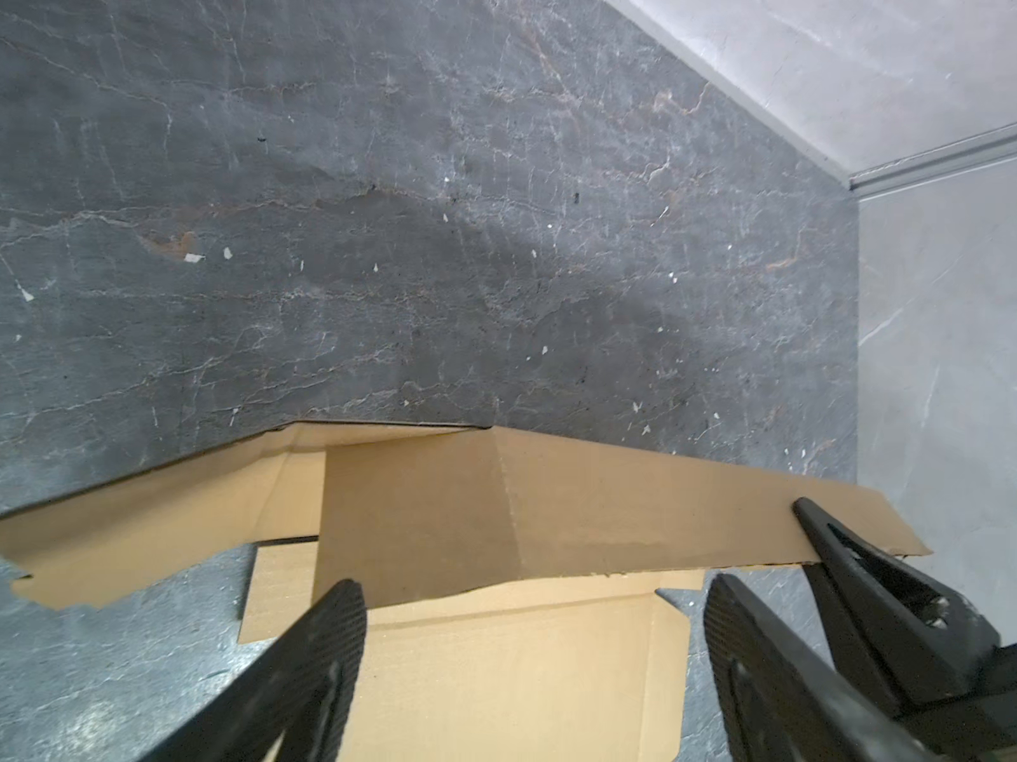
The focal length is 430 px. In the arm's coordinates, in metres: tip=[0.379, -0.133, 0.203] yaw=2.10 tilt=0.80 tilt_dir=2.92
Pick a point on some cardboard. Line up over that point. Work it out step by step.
Cardboard: at (539, 487)
Going straight down, the gripper lands at: (502, 582)
Offset right in the image: about 0.019 m
Offset up in the image: about 0.019 m
Image right, in the arm's axes = (cos(yaw), sin(yaw)) = (cos(2.10), sin(2.10)) = (-0.505, 0.863)
Image up, in the arm's axes = (-sin(yaw), cos(yaw)) = (-0.863, -0.505)
Move = offset right * image right + offset up * image up = 0.019 * (-0.505, 0.863) + 0.019 * (-0.863, -0.505) = (-0.026, 0.007) m
Goal = tip + move = (0.379, -0.133) + (-0.026, 0.007) = (0.353, -0.126) m
Distance to move = sqrt((-0.026)^2 + 0.007^2) = 0.027 m
Lined up before moving (within 0.02 m)? 0.027 >= 0.02, so no
